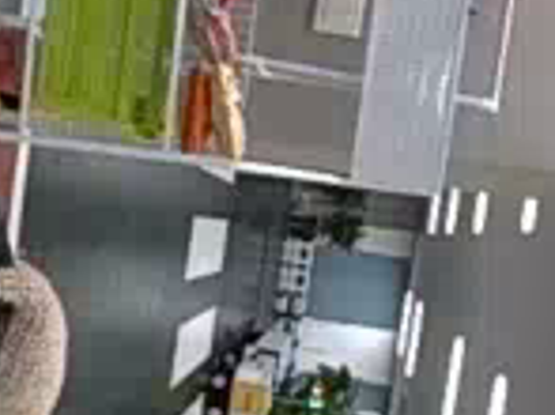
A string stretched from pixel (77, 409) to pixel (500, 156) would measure 3011 millimetres.
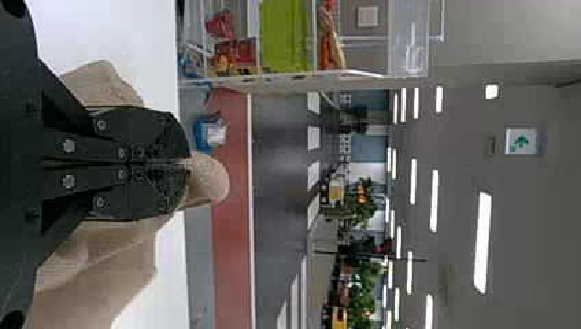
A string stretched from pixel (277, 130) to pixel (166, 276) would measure 3843 millimetres.
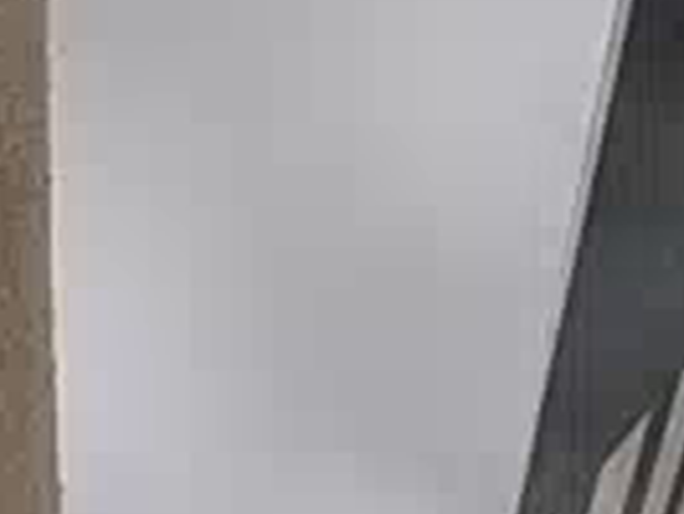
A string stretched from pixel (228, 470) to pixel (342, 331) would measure 77 millimetres.
